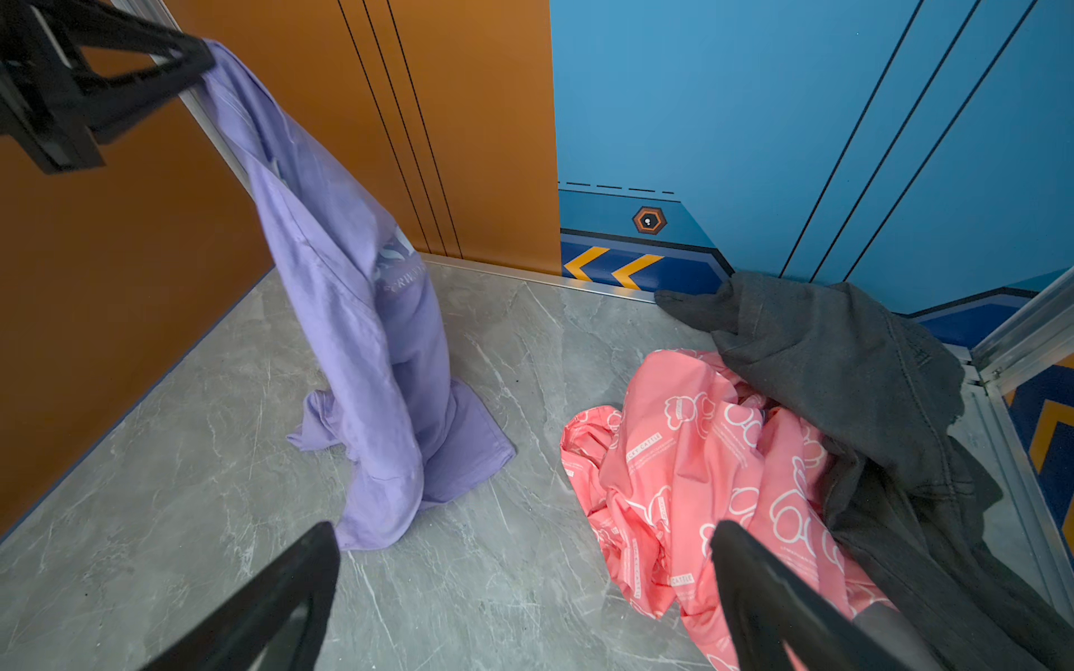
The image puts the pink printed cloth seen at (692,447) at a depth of 11.7 inches.
